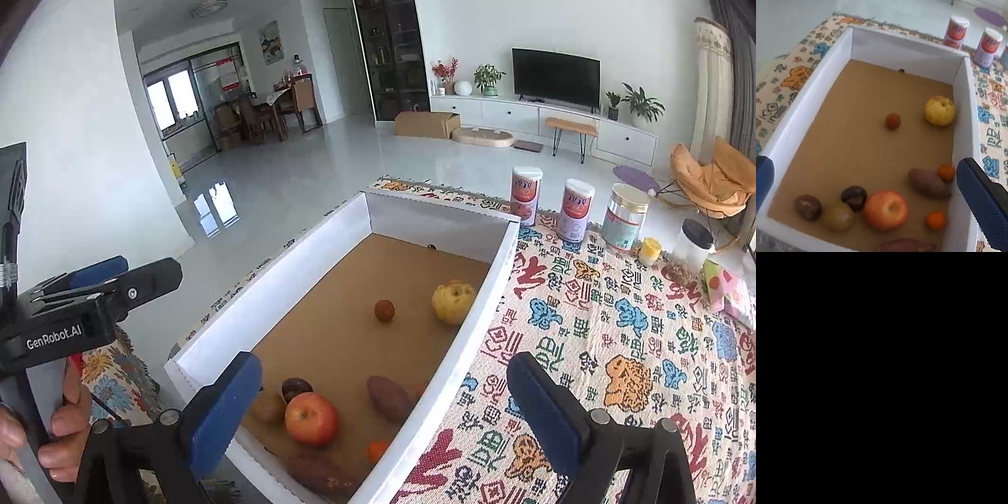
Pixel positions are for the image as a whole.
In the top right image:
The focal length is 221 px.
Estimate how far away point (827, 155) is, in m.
0.392
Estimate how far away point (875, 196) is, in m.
0.299
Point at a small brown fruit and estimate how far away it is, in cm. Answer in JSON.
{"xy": [893, 121], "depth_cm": 43.1}
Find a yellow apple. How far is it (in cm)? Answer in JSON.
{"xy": [939, 110], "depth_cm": 42.8}
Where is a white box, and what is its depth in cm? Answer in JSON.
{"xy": [810, 87], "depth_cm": 37.3}
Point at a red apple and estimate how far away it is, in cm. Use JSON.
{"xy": [887, 210], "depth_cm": 28.0}
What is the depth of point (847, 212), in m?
0.290
